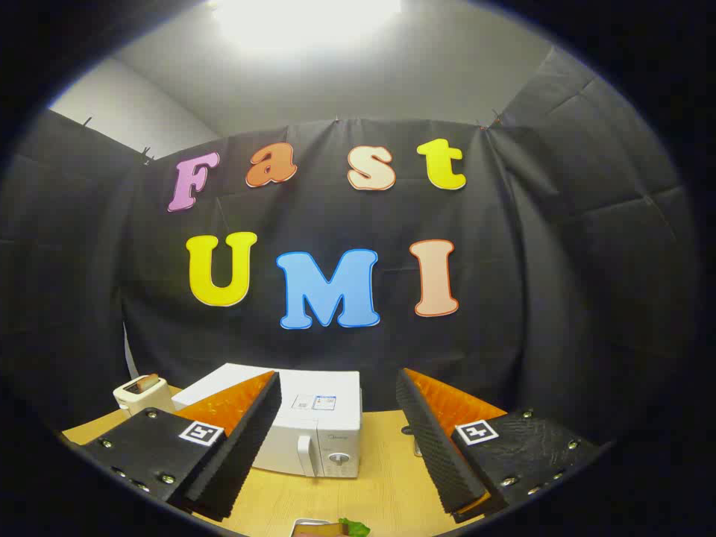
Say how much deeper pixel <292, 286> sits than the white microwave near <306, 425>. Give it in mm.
Around 443 millimetres
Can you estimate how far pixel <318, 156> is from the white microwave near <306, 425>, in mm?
Around 951 millimetres
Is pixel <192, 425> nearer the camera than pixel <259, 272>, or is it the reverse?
Pixel <192, 425>
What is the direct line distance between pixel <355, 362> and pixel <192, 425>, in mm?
Around 763 millimetres
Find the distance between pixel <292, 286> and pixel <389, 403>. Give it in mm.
Around 586 millimetres
